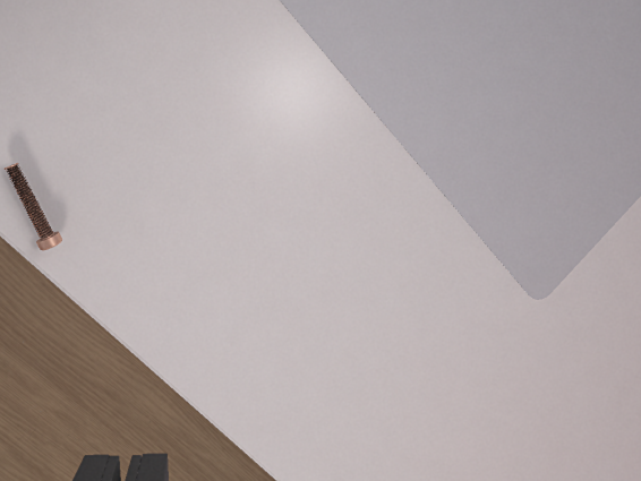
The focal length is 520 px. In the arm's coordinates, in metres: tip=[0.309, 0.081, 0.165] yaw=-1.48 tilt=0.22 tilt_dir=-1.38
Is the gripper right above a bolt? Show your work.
Bolt: at (33, 209)
Where the gripper would land: (120, 306)
Offset right in the picture ≈ -0.031 m
Offset up in the picture ≈ 0.045 m
Picture right, in the arm's axes = (cos(yaw), sin(yaw)) = (cos(-1.48), sin(-1.48)) = (0.091, -0.996)
Picture up, in the arm's axes = (-sin(yaw), cos(yaw)) = (0.996, 0.091)
Move = offset right * picture right + offset up * picture up = -0.031 * (0.091, -0.996) + 0.045 * (0.996, 0.091) = (0.042, 0.035) m
Target = tip + move = (0.309, 0.081) + (0.042, 0.035) = (0.351, 0.116) m
Distance to move = sqrt(0.042^2 + 0.035^2) = 0.055 m
Lined up (within 0.02 m)? 0.055 >= 0.02, so no
